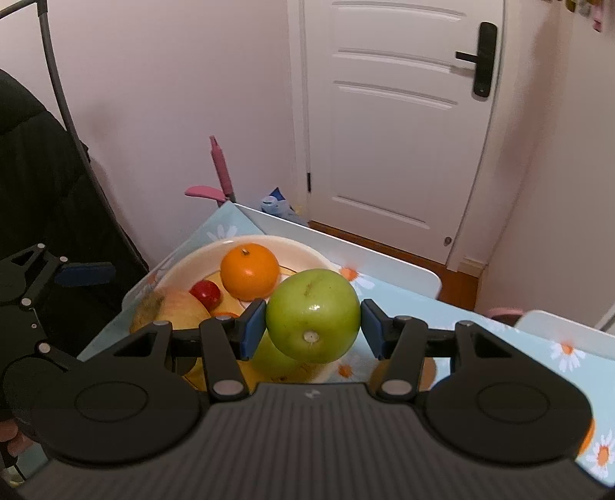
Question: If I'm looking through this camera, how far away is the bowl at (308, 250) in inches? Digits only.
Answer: 11.9

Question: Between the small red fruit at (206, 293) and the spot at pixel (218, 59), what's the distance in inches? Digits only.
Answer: 31.7

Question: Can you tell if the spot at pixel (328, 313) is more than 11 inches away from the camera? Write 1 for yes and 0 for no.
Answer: 0

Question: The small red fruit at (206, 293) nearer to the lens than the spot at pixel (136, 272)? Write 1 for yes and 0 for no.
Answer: 1

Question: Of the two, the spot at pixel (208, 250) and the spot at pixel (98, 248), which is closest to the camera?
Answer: spot at pixel (208, 250)

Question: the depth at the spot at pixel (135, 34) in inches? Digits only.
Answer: 18.7

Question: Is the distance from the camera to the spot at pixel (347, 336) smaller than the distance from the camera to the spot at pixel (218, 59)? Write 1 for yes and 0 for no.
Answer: 1

